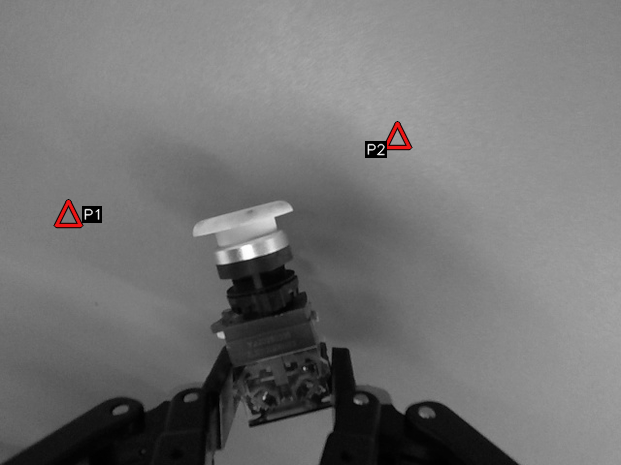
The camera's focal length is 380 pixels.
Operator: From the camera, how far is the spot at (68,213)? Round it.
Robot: approximately 0.19 meters
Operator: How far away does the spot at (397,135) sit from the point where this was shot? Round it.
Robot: approximately 0.18 meters
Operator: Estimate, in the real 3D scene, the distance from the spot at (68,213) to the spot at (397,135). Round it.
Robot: approximately 0.17 meters
